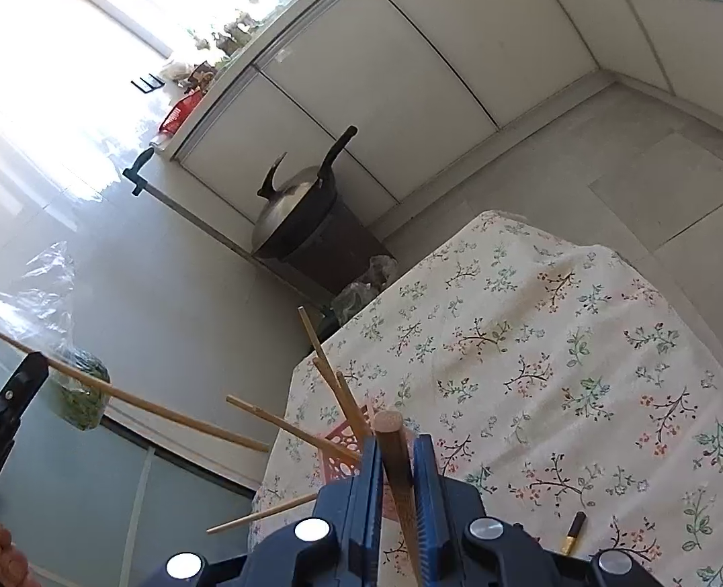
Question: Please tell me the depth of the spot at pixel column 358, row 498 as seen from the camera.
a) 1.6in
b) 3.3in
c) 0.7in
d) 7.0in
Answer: b

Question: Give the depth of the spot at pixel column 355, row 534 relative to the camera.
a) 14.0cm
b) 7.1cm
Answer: b

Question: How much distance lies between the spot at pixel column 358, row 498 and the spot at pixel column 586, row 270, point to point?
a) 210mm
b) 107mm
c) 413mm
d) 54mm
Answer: c

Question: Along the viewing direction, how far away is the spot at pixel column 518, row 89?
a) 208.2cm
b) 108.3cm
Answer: b

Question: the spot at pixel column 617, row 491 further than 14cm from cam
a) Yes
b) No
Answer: a

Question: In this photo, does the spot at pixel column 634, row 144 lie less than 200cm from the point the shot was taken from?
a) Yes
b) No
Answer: a

